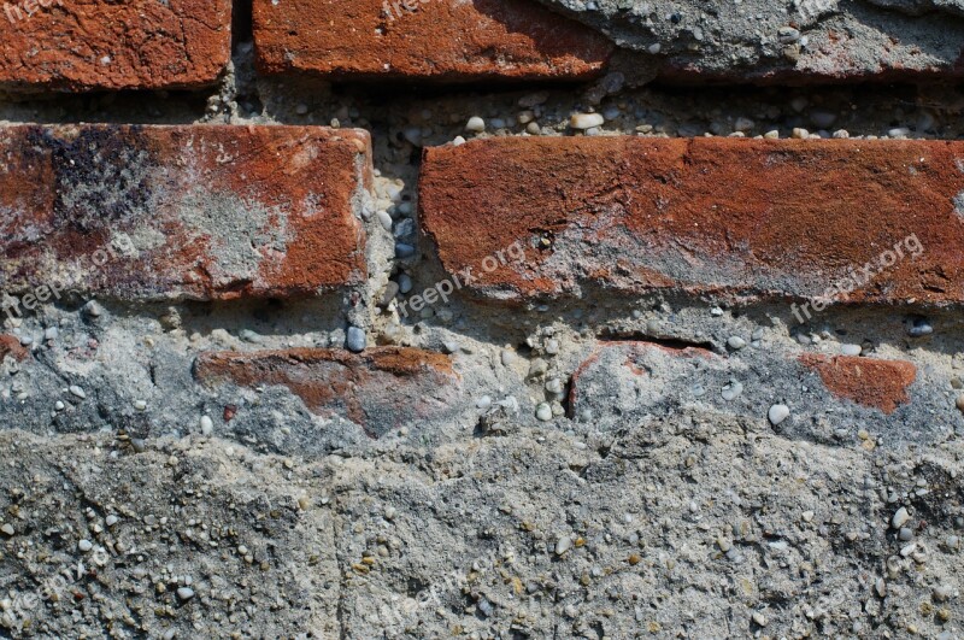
Guess how far the weathered brick at 346,381 is from the lens. Answer in a sentence.
Answer:
The distance from the camera to the weathered brick at 346,381 is 627mm.
please estimate depth for the spot at pixel 847,176
Answer in a sentence.
Answer:
The distance between the lens and the spot at pixel 847,176 is 623mm.
What's the camera depth reading for the spot at pixel 478,505? Answer in a sentence.
Answer:
The depth of the spot at pixel 478,505 is 615mm.
Guess how far the spot at pixel 951,409 is from the lens. Answer in a sentence.
Answer:
Seen from the camera, the spot at pixel 951,409 lies at a depth of 626mm.
How far back from the lens is the spot at pixel 305,427? Answer in a sentence.
Answer:
Measured from the camera, the spot at pixel 305,427 is 626mm away.
I want to know how far the spot at pixel 478,505 is from the weathered brick at 346,381. Answer in a sentence.
Answer:
Measured in 3D, the distance from the spot at pixel 478,505 to the weathered brick at 346,381 is 74mm.
